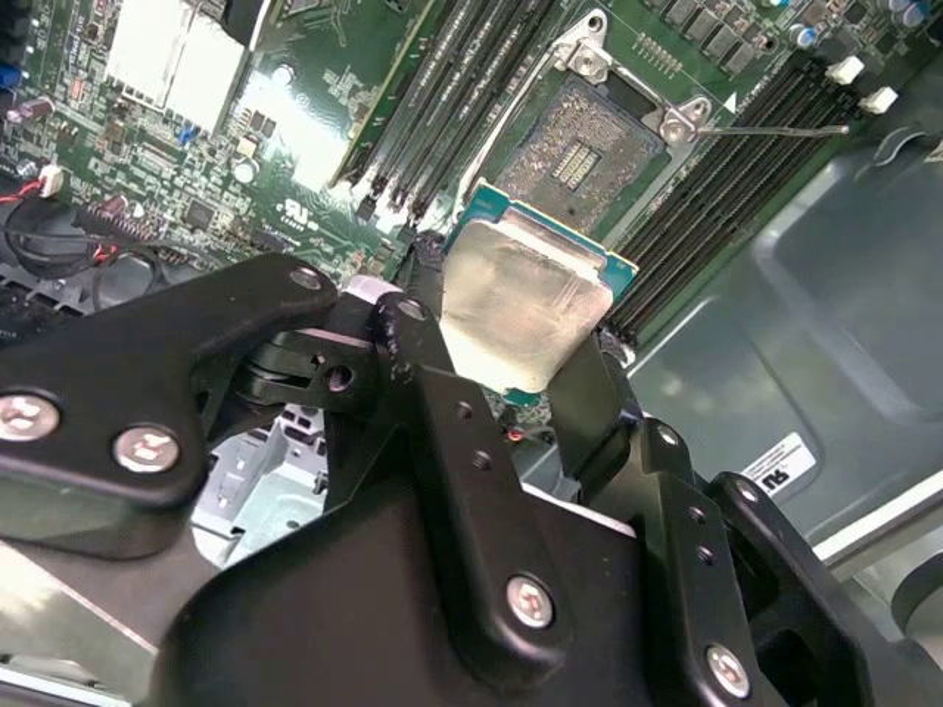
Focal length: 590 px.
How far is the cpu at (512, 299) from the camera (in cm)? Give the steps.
Physical size ~ 4.1 cm
Endpoints: (444, 262), (583, 338)
Size in pixels = sqrt((583 - 444)**2 + (338 - 262)**2) = 158 px
Distance from the camera = focal length * physical size / size in pixels = 590 * 4.1 / 158 = 15.3 cm
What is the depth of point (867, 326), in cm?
20.2
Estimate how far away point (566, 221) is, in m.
0.266
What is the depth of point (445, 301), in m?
0.145
